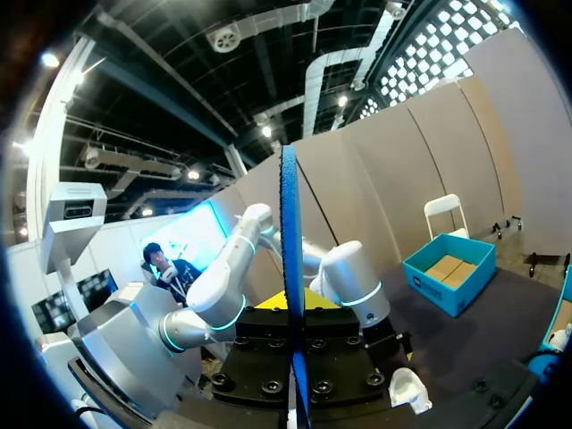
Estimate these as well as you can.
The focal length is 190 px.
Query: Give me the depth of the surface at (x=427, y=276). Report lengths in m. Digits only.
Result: 0.6
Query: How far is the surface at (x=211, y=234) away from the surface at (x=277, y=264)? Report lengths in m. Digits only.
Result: 0.8
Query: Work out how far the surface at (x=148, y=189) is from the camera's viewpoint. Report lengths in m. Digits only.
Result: 4.5
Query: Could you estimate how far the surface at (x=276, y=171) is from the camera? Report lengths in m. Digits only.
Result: 1.8
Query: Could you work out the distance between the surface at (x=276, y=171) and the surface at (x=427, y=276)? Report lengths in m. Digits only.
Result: 1.6
